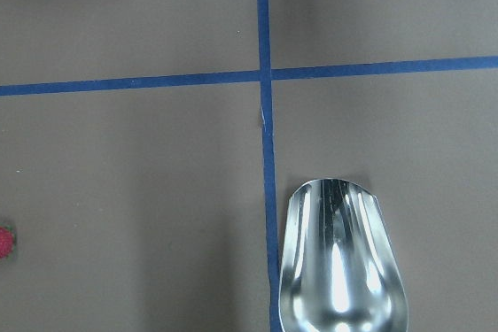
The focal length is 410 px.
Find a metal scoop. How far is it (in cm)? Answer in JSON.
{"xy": [339, 265], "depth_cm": 33.0}
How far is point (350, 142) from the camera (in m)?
0.354
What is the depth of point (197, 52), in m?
0.374
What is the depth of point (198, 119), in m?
0.372
